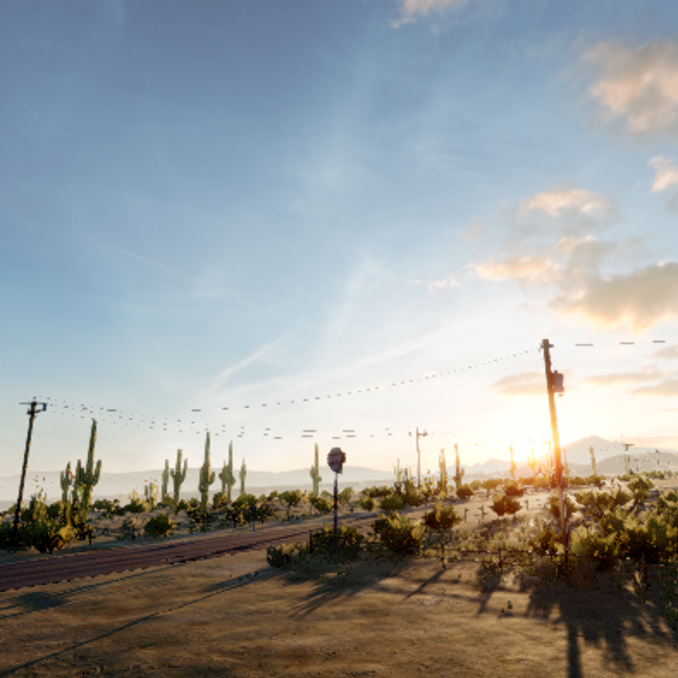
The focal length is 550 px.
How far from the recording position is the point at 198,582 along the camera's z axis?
20.0m

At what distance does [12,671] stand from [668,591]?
1561cm

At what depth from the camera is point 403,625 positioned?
13.2m

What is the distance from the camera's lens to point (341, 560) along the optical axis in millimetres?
22591

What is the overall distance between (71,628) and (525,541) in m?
20.1

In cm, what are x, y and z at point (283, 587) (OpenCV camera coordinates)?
(-167, 824, 1839)

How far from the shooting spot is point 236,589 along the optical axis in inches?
721

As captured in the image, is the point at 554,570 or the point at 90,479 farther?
the point at 90,479

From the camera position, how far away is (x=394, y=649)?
11469mm

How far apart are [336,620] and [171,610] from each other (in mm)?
4884

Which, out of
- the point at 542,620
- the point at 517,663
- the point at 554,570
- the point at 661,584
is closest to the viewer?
the point at 517,663

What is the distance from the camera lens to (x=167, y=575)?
21803 millimetres

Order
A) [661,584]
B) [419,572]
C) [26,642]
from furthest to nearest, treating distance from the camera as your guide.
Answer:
[419,572] → [661,584] → [26,642]

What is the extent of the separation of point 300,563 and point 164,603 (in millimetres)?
6712

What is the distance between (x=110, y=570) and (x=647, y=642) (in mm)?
19845

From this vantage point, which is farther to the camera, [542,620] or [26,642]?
[26,642]

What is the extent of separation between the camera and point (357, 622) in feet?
45.2

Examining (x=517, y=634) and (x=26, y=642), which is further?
(x=26, y=642)

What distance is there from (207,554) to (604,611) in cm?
1848

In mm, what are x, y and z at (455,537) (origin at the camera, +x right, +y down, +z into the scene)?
(6300, 10665, 28463)

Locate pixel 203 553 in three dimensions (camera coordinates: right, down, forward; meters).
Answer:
(-6.14, 10.32, 27.17)

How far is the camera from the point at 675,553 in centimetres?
1902

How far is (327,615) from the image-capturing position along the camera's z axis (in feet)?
47.6
